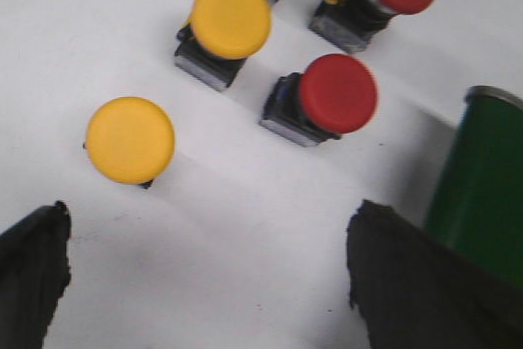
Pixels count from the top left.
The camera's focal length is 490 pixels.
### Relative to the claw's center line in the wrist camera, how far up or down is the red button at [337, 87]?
up by 0.7 centimetres

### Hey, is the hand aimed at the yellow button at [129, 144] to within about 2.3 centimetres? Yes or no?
no

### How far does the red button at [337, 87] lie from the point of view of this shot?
23.3 centimetres

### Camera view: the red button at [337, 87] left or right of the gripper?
right

